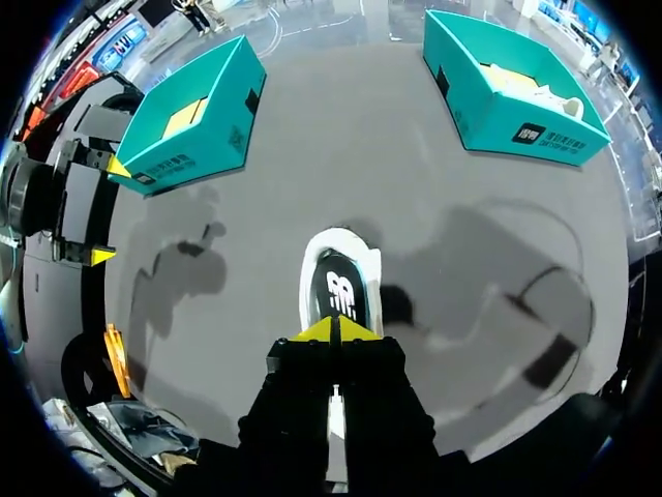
<question>Depth reading at the white logo seen at x=340, y=289?</question>
<answer>approximately 227mm</answer>
<question>From where this photo was taken, how far away is the surface at x=335, y=260?</question>
<answer>approximately 217mm</answer>
<question>What's the straight distance from the surface at x=200, y=396 over to the white logo seen at x=340, y=289?</question>
<answer>approximately 392mm</answer>
<question>How far away does the surface at x=342, y=305 sit from the point where this was shot?</question>
<answer>approximately 227mm</answer>
<question>Given the surface at x=178, y=86 and the surface at x=200, y=396, return the one farther from the camera.</question>
<answer>the surface at x=178, y=86</answer>
<question>Note to self: check how much farther the surface at x=223, y=265 is from the camera than the surface at x=368, y=346.</question>
<answer>approximately 257mm</answer>
